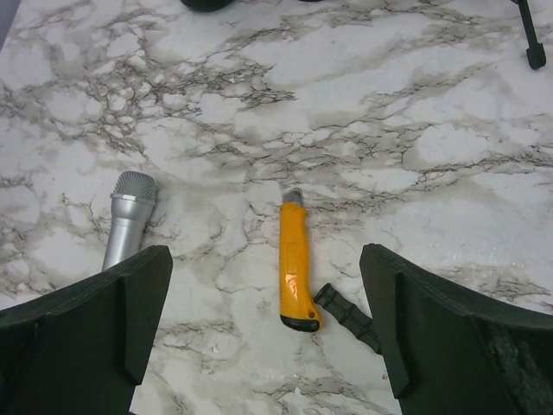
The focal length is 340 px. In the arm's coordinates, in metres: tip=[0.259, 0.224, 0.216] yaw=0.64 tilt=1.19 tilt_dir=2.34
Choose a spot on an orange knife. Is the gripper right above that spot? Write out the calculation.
Orange knife: at (294, 259)
Going straight down, the gripper lands at: (332, 285)
Offset right in the picture: about -0.034 m
Offset up in the picture: about 0.024 m
Picture right, in the arm's axes = (cos(yaw), sin(yaw)) = (cos(0.64), sin(0.64)) = (0.802, 0.597)
Picture up, in the arm's axes = (-sin(yaw), cos(yaw)) = (-0.597, 0.802)
Move = offset right * picture right + offset up * picture up = -0.034 * (0.802, 0.597) + 0.024 * (-0.597, 0.802) = (-0.042, -0.001) m
Target = tip + move = (0.259, 0.224) + (-0.042, -0.001) = (0.217, 0.223) m
Length of the move = sqrt((-0.042)^2 + (-0.001)^2) = 0.042 m
Lined up (within 0.02 m)? 0.042 >= 0.02, so no
